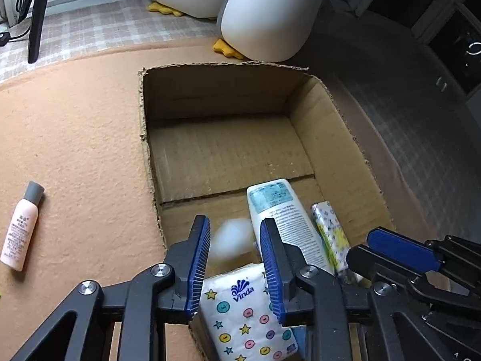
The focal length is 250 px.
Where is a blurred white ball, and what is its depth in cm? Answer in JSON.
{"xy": [233, 239], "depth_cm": 19.0}
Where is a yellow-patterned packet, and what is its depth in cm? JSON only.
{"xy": [332, 234], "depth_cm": 20.2}
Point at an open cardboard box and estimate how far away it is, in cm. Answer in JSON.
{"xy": [217, 94], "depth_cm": 21.9}
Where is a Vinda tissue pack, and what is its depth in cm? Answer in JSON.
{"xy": [245, 322], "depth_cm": 13.1}
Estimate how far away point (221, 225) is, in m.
0.193
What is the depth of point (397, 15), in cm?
79.2
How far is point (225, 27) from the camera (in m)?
0.273
